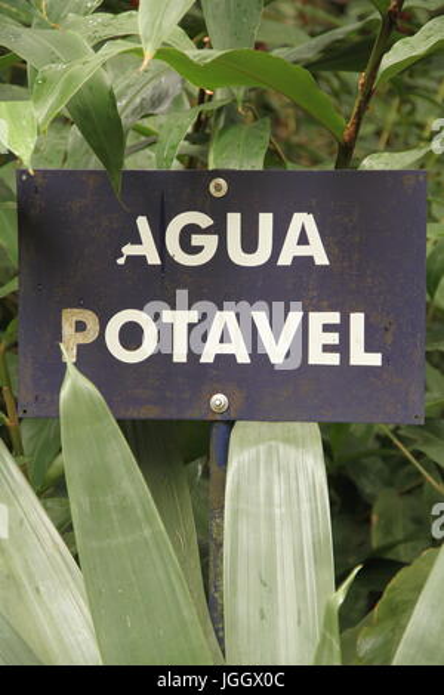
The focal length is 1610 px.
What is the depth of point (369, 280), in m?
1.531
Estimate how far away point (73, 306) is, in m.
1.554
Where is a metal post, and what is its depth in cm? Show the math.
Position in the image: (218, 522)
Edges: (221, 422), (221, 646)
Size in the image = 646 − 422 = 224 px
Real size ≈ 22.0 cm
Depth = focal length × real size ÷ size in the image = 1610 × 22.0 ÷ 224 = 158.1 cm
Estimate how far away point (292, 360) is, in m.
1.531
